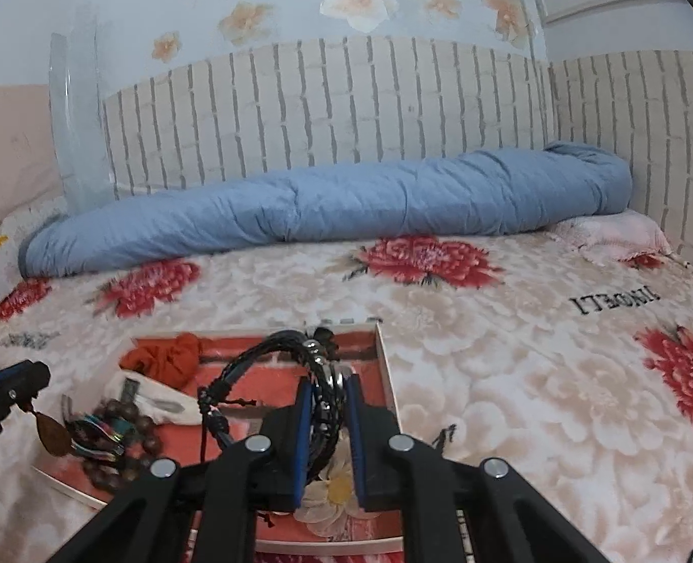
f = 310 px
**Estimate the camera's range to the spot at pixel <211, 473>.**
6 centimeters

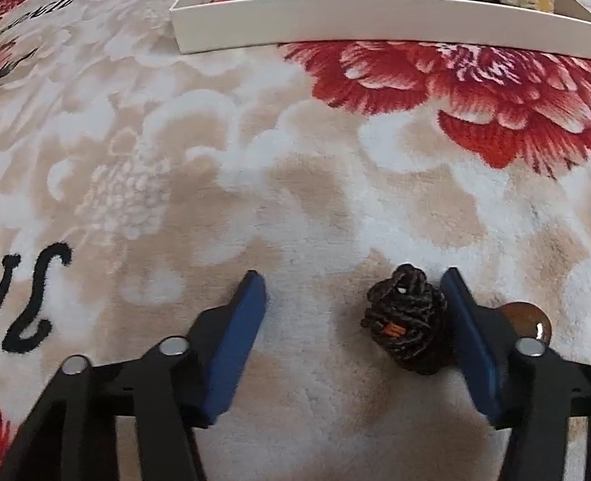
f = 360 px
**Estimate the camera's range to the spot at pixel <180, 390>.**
7 centimeters

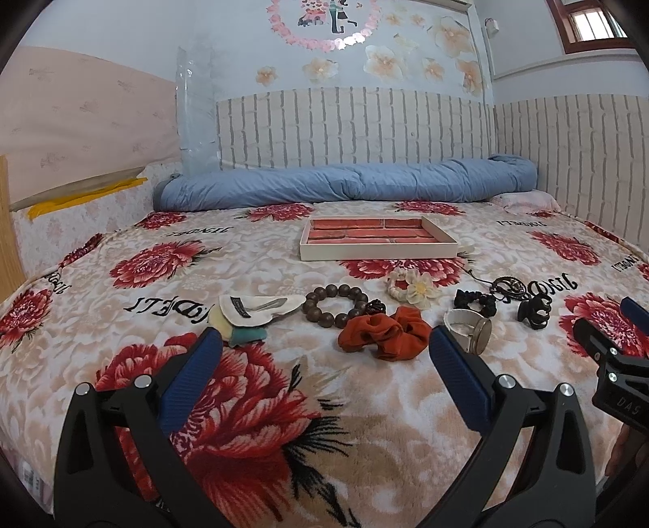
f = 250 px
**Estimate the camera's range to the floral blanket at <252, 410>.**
18 centimeters

